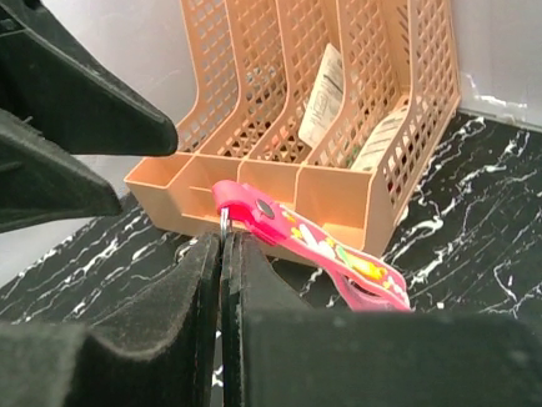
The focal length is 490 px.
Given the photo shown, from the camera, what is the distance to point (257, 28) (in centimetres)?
67.5

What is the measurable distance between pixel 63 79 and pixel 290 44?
18.16 inches

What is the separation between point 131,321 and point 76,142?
150mm

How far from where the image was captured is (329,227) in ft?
1.85

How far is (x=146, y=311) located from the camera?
3.26 inches

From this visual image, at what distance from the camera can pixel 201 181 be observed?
61.1 centimetres

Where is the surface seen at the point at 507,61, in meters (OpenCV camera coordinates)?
(0.278, -0.167, 0.580)

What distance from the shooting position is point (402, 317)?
0.116ft

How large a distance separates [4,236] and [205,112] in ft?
1.17

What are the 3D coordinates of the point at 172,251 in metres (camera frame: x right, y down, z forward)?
(-0.127, 0.062, 0.632)

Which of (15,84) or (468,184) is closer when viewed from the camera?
(15,84)

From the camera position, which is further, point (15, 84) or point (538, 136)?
point (538, 136)

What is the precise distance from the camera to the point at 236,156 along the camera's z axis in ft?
2.22

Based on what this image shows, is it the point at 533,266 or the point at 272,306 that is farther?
the point at 533,266

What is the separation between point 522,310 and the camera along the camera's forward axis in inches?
16.61

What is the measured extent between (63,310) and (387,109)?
1.653 ft

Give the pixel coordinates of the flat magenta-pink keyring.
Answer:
(315, 245)

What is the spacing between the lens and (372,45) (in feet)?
2.03
